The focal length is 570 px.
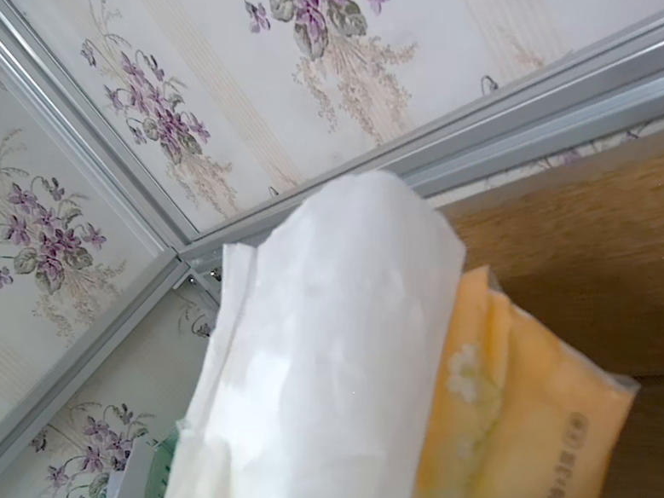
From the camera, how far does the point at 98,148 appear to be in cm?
58.4

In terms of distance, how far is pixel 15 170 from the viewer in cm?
56.8

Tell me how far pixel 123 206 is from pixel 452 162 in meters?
0.39

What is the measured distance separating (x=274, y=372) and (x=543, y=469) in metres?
0.05

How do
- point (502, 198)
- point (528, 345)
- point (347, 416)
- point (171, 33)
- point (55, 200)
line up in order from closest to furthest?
point (347, 416)
point (528, 345)
point (502, 198)
point (171, 33)
point (55, 200)

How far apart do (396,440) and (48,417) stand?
52.8 cm

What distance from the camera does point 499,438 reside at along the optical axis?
10.4cm

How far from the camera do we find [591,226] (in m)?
0.17

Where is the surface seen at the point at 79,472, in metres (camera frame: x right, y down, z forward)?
(-0.259, 0.214, 0.556)

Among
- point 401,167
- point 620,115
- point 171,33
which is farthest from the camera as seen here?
point 171,33

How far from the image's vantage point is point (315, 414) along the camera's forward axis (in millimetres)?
92

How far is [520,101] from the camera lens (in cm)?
32.2

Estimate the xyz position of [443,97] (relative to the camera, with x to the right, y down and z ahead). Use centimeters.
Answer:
(6.7, -8.2, 36.7)

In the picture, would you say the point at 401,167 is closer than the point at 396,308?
No

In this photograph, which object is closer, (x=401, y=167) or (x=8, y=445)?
(x=401, y=167)

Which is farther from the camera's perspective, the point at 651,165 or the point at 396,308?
the point at 651,165

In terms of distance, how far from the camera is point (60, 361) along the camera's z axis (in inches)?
21.39

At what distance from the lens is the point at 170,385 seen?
625 mm

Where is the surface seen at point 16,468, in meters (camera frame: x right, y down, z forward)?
(-0.306, 0.198, 0.525)

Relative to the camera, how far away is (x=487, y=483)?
10.2 cm

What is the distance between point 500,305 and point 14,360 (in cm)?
55.2

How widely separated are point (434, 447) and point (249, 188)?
1.452 feet

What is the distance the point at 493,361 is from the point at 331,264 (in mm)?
35
